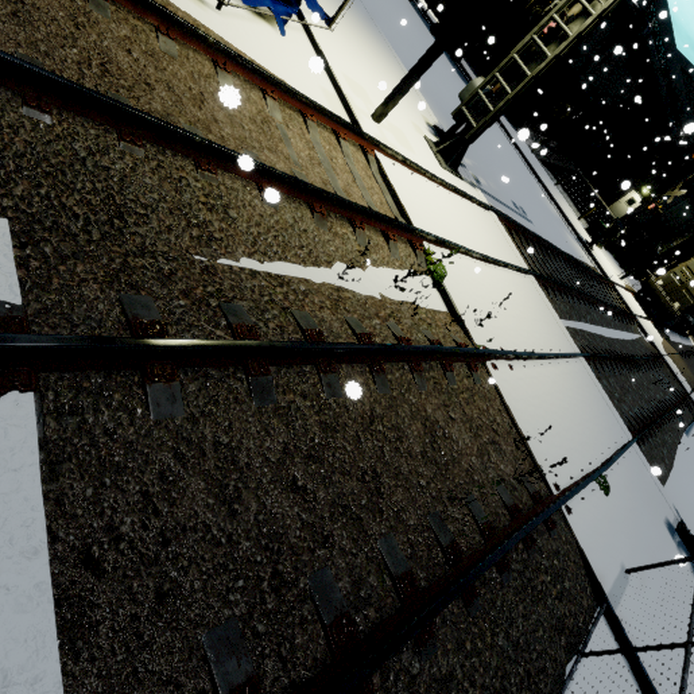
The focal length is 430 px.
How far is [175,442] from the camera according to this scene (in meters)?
2.60

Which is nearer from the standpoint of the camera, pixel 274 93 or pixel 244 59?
pixel 244 59

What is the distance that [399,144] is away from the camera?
29.1ft

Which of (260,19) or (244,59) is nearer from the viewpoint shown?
(244,59)

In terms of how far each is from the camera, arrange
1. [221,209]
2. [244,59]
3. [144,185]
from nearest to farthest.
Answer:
[144,185] → [221,209] → [244,59]

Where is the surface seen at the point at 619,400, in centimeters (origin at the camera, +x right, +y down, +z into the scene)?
(706, 138, 1098)

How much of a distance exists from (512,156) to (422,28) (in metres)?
10.4

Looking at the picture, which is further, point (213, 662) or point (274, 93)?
point (274, 93)

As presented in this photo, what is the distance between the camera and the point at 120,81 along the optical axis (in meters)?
3.94

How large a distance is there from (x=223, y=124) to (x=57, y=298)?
3.11m

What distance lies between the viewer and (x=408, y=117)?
34.9 feet

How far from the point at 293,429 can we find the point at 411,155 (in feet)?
25.4

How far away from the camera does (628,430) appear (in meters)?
9.97

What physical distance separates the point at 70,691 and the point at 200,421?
1.34 metres

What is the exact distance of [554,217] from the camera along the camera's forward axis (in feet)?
73.6

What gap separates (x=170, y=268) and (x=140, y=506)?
1788mm

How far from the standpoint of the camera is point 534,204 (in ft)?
65.2

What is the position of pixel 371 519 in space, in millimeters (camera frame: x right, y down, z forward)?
(192, 1310, 3325)

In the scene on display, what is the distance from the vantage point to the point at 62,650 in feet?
6.10

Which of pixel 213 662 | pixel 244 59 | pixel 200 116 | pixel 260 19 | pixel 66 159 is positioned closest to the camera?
pixel 213 662

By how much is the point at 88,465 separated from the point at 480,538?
3403mm

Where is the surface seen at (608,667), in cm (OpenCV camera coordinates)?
(284, 346, 468)

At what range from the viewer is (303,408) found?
341 centimetres
